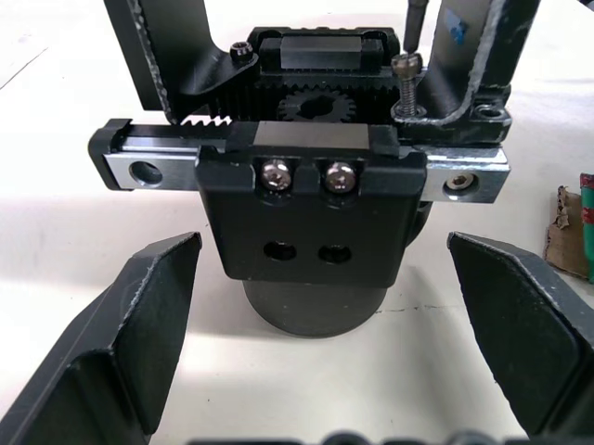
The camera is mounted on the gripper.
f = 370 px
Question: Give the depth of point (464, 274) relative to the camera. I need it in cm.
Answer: About 9.3 cm.

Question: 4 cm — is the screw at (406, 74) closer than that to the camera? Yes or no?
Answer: No.

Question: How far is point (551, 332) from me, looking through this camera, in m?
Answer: About 0.062 m.

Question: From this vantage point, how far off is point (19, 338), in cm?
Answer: About 10.6 cm.

